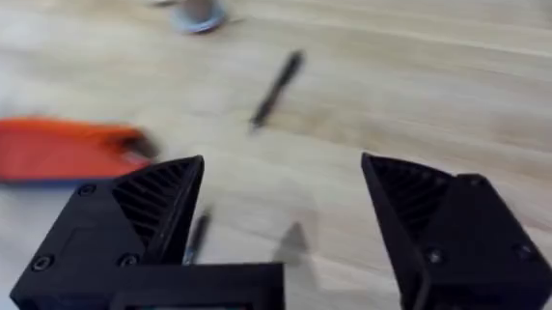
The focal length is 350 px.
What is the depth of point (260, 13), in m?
0.55
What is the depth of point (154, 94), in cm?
50.8
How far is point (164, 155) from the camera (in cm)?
46.6
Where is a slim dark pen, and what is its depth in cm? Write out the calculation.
Position in the image: (296, 58)
Endpoints: (253, 129), (300, 51)
Apparent span = √((300 - 253)² + (129 - 51)²) = 91 px
Real span ≈ 13.1 cm
Distance from the camera = focal length · real span / apparent span = 350 · 13.1 / 91 = 50.4 cm
